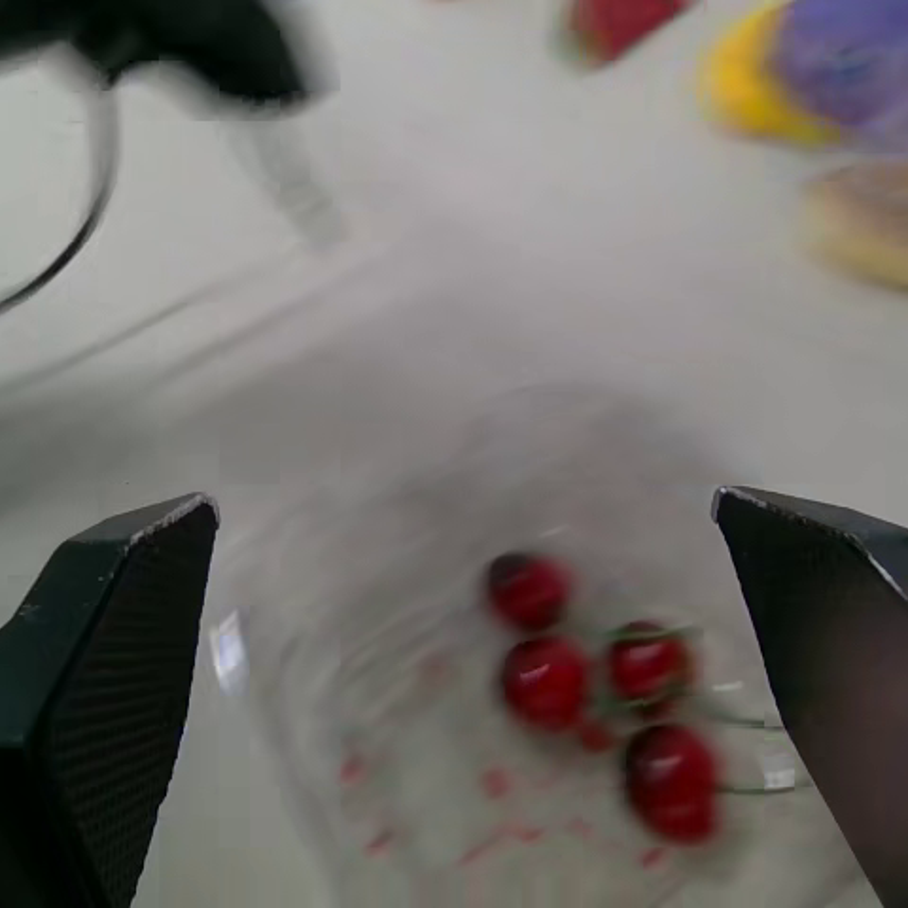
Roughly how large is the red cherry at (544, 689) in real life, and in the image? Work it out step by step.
Actual size: about 2.8 cm
Edge pixels: (544, 638), (544, 729)
Apparent size = 729 - 638 = 91 px
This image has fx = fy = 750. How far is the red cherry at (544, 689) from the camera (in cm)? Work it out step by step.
Distance from the camera = focal length * actual size / apparent size = 750 * 2.8 / 91 = 23.1 cm
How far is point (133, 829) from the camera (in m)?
0.069
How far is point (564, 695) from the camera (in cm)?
23.2
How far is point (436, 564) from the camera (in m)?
0.287
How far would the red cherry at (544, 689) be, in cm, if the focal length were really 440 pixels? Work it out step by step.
Distance from the camera = focal length * actual size / apparent size = 440 * 2.8 / 91 = 13.5 cm
